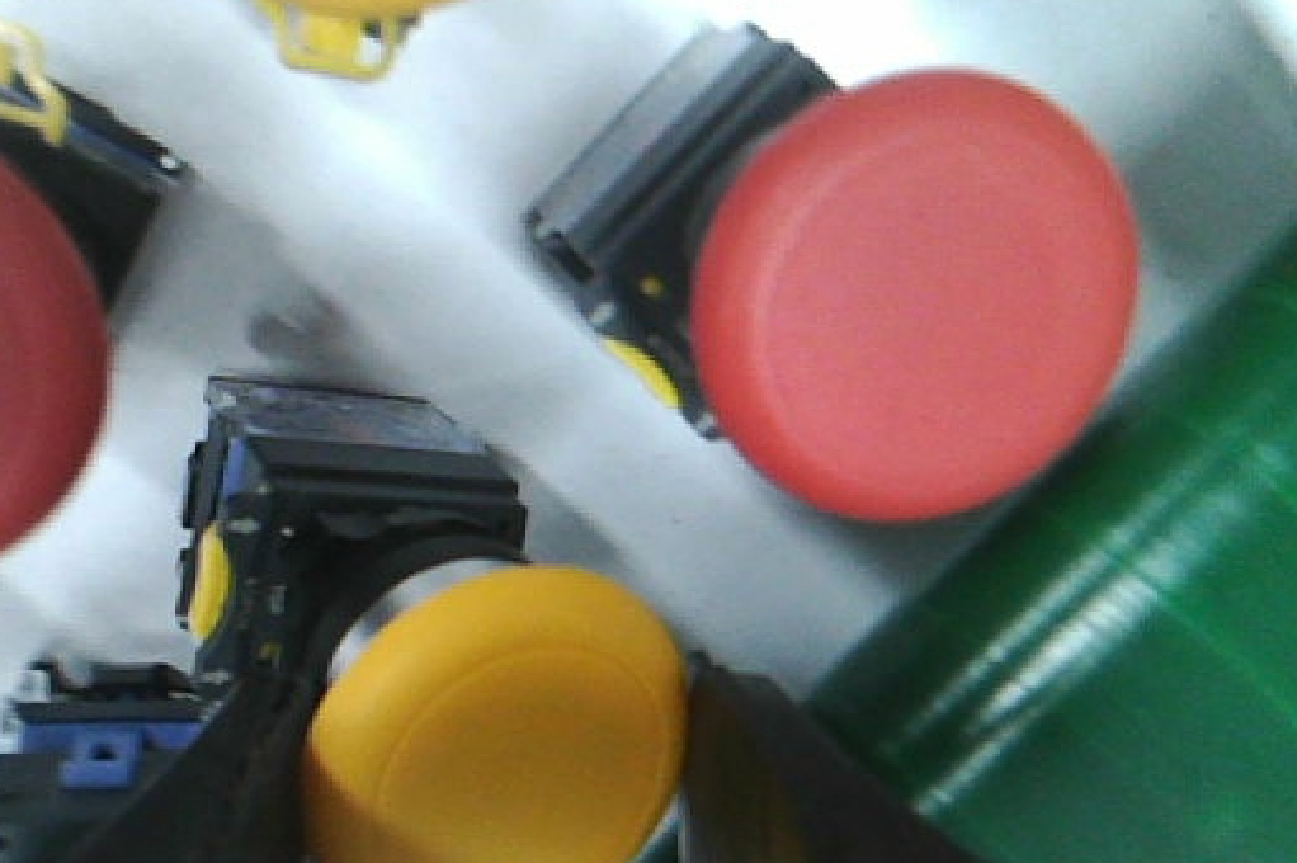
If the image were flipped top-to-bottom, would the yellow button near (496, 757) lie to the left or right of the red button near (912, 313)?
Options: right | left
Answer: left
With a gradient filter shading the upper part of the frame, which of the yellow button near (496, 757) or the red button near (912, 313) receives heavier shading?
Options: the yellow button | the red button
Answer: the red button
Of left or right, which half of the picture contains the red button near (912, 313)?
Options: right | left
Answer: right
